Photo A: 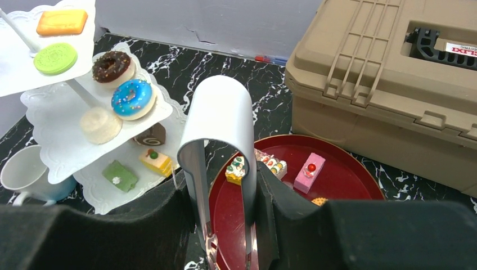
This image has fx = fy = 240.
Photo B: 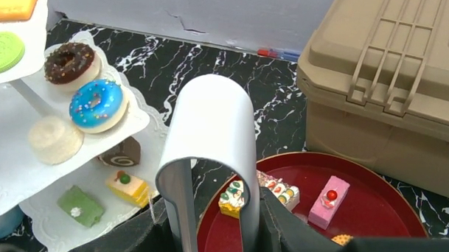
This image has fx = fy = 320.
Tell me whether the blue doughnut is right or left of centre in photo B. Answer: Left
